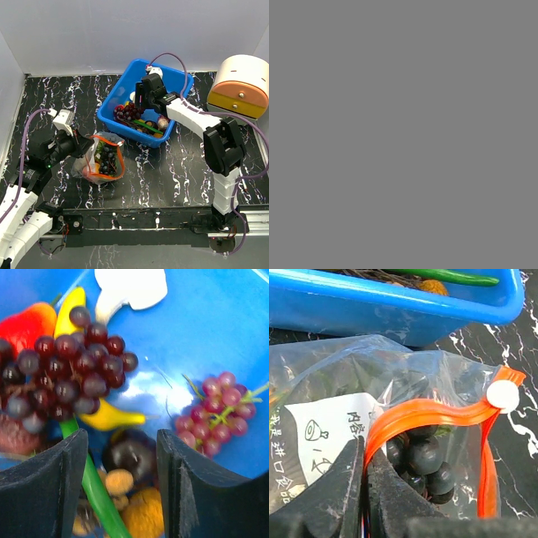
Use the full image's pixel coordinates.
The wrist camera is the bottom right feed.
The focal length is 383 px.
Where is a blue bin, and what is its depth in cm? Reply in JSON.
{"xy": [355, 298], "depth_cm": 29.1}
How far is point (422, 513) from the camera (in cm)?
8.2
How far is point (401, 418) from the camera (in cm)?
14.2
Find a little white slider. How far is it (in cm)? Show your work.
Location: (503, 396)
Opposite edges: (502, 380), (502, 413)
Span in the image = 413 - 380 = 33 px
Actual span: about 1.7 cm
Distance = focal length * actual span / span in the image = 383 * 1.7 / 33 = 19.7 cm
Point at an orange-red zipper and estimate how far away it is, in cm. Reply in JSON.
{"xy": [427, 414], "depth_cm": 15.1}
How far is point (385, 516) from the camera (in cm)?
7.9
